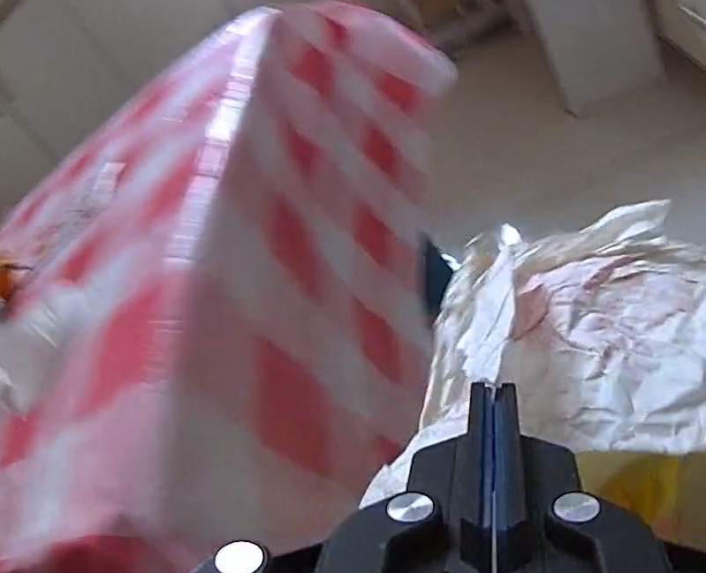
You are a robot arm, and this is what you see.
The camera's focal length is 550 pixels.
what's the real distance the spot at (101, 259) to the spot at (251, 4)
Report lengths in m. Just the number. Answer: 1.170
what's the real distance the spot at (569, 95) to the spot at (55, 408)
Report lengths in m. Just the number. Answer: 0.813
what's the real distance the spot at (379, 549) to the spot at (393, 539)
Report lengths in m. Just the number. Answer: 0.003
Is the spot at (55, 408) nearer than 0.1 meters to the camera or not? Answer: no
